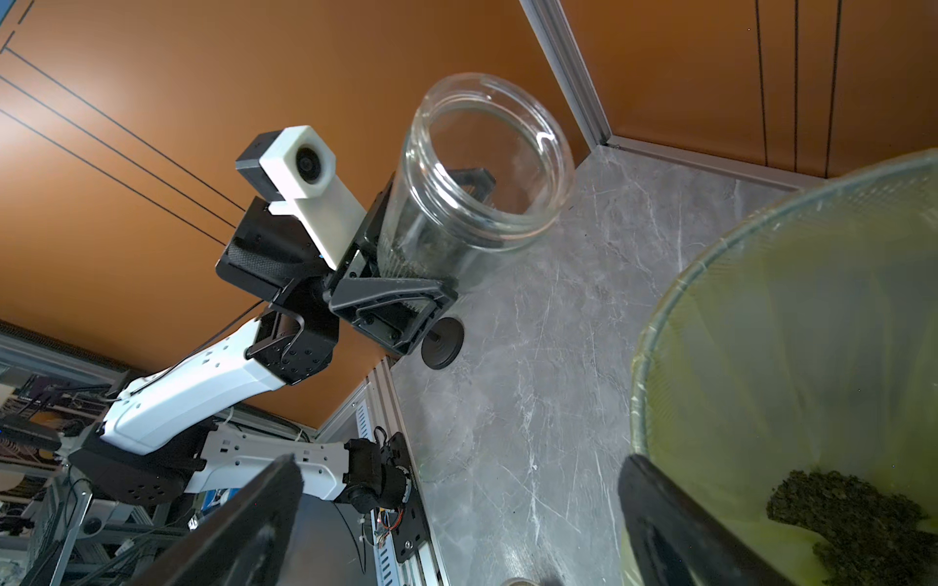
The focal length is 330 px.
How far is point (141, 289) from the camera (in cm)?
58.6
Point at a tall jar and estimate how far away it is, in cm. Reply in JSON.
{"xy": [467, 235], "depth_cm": 14.1}
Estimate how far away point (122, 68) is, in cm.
45.4
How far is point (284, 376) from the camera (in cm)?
32.7
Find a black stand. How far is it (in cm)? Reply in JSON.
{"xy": [441, 346], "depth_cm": 72.2}
